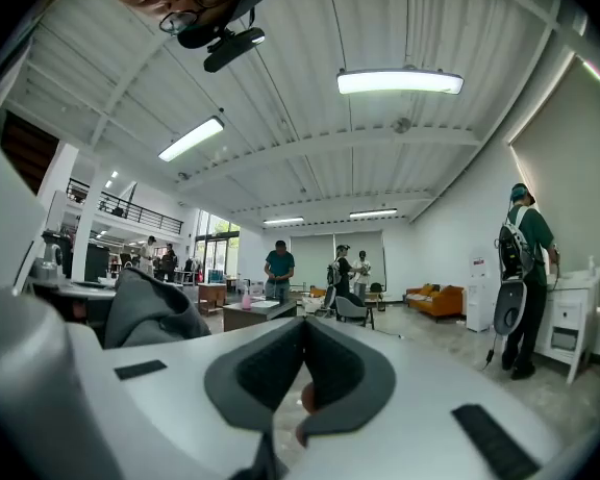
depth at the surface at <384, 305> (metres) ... 4.40
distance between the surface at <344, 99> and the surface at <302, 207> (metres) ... 2.97
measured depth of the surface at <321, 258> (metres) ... 5.80
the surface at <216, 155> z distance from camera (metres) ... 2.35
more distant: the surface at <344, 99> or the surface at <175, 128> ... surface at <175, 128>
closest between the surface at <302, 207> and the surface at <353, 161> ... surface at <353, 161>
